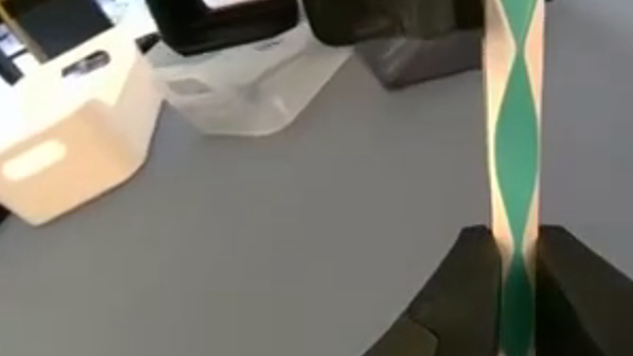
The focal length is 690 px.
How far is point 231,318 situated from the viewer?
43.2 centimetres

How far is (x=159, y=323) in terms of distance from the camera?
469 mm

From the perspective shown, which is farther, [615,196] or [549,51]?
[549,51]

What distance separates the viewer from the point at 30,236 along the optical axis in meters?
0.68

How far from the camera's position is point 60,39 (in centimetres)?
280.2

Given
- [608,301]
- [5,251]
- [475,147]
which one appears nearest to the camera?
[608,301]

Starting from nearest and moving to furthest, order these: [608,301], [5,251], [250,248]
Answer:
[608,301] → [250,248] → [5,251]

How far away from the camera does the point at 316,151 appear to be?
20.62 inches

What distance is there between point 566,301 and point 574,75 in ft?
1.26

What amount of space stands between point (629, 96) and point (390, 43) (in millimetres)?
195

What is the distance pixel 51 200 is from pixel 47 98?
0.442 ft

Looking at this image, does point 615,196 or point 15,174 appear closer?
point 615,196

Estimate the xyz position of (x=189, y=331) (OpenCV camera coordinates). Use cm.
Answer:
(-7.4, 9.3, 44.6)

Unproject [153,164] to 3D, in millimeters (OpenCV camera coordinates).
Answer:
(-143, -14, 657)

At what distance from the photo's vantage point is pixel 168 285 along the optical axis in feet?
1.63

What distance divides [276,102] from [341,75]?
0.07 metres

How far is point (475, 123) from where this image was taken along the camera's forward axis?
44.6 centimetres

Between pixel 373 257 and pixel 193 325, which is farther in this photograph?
pixel 193 325

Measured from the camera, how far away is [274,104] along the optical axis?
1.860 feet

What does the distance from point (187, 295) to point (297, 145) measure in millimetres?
142

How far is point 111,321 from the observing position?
0.50m

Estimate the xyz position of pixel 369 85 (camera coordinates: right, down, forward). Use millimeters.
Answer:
(44, -75, 558)

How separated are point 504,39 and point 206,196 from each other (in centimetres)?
49.2
